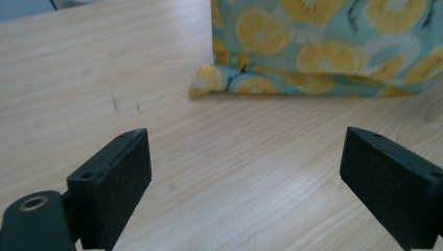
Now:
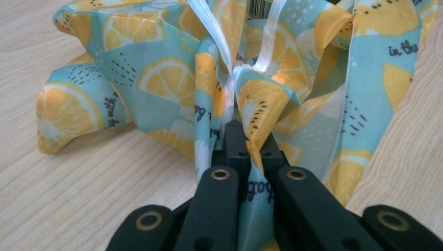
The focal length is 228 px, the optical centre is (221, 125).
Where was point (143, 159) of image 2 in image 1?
[258, 136]
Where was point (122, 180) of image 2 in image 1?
[245, 144]
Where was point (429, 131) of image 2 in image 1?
out of view
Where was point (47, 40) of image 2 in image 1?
[196, 56]
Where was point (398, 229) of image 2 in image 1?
on the gripper
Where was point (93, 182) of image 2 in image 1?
[228, 141]
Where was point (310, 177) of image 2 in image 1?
on the gripper
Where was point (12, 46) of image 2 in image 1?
[175, 57]
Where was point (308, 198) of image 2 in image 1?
on the gripper
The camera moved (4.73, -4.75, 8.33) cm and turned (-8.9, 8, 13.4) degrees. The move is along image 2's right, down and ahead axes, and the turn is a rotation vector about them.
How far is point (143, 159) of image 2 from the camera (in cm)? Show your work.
Same point in image 1: (258, 136)
Lens distortion: small
With the camera's turn undone = (258, 136) rotated by (8.9, -8, -13.4) degrees = (224, 96)
Disparity in x = 224 - 143 = 81 px
Pixels from centre = 224 - 221 = 3 px
Depth = (focal length * move right - pixels from centre * move ahead) / disparity = (228 * 4.73 - 3 * 8.33) / 81 = (1078.44 - 24.99) / 81 = 1053.45 / 81 = 13.0 cm
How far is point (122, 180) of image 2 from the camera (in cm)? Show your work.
Same point in image 1: (245, 144)
Lens distortion: small
With the camera's turn undone = (245, 144) rotated by (8.9, -8, -13.4) degrees = (213, 106)
Disparity in x = 213 - 122 = 91 px
Pixels from centre = 213 - 221 = -8 px
Depth = (focal length * move right - pixels from centre * move ahead) / disparity = (228 * 4.73 - (-8) * 8.33) / 91 = (1078.44 - (-66.64)) / 91 = 1145.08 / 91 = 12.6 cm
